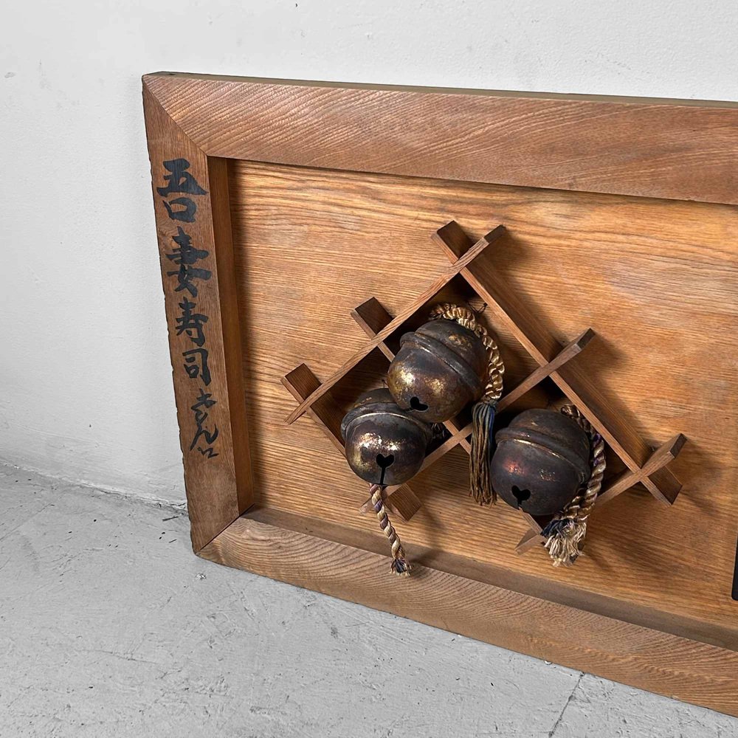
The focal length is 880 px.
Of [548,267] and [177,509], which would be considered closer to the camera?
[548,267]

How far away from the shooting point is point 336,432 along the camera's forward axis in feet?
3.27

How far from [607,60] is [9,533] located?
3.07 ft

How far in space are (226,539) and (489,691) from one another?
0.38 meters

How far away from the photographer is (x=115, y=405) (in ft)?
3.97

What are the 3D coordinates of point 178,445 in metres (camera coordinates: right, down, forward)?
(-0.26, 0.10, 1.20)

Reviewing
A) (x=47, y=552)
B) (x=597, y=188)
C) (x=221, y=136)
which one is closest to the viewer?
(x=597, y=188)

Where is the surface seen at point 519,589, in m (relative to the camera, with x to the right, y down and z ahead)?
(0.16, 0.24, 0.96)

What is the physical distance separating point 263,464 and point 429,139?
478 mm

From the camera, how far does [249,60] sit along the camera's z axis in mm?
925

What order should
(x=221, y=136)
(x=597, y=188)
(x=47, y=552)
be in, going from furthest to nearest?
(x=47, y=552) → (x=221, y=136) → (x=597, y=188)

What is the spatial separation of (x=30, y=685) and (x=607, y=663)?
1.97 ft

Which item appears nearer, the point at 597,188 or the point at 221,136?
the point at 597,188

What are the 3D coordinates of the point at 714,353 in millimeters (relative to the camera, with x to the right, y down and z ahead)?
(312, -14, 799)

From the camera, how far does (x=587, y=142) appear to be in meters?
0.75

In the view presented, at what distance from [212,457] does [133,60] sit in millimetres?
468

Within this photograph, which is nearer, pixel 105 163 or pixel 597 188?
pixel 597 188

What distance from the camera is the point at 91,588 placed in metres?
1.06

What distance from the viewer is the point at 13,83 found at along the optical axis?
107 centimetres

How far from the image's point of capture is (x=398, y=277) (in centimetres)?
92

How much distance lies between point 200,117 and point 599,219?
42 centimetres

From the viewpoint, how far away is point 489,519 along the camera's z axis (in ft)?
3.22

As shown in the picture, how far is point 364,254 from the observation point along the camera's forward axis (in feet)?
3.04
